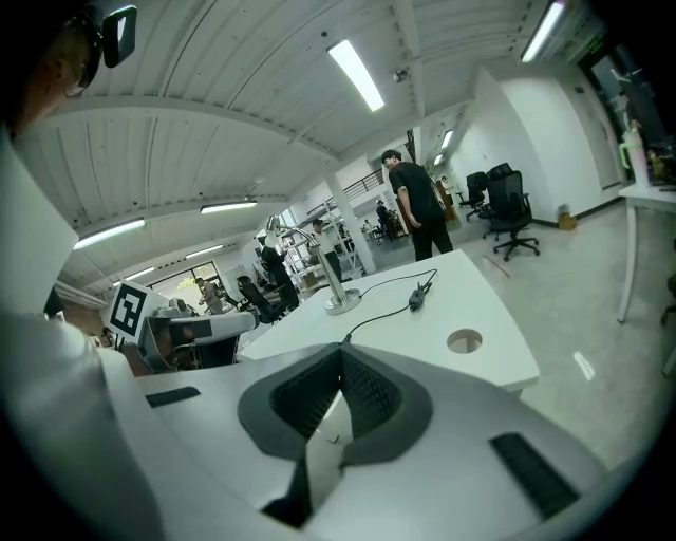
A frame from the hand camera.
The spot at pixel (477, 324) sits 8.8 in from the camera.
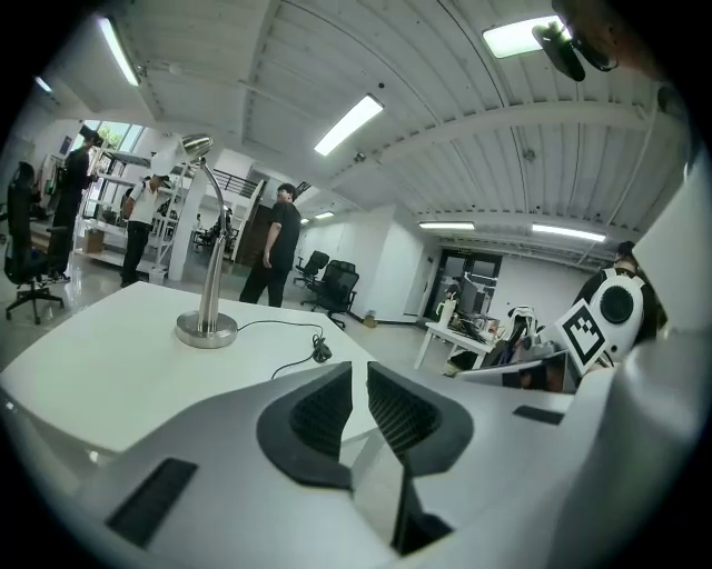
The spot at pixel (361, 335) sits 113.6 in from the camera.
